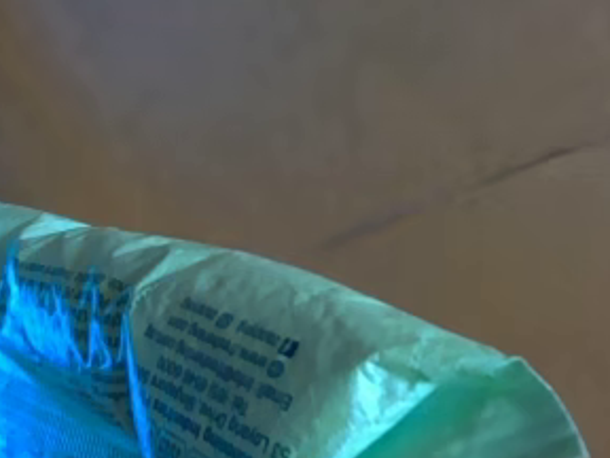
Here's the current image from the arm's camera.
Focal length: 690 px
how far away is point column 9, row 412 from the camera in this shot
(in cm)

About 10.7 cm from the camera.

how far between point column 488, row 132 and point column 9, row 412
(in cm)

I'd say 16.9 cm.

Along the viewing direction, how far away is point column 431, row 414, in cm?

Its depth is about 7.4 cm.

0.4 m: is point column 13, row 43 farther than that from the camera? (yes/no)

No.

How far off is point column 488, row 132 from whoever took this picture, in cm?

Roughly 22.5 cm.

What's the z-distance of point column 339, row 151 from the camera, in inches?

9.1 in from the camera.

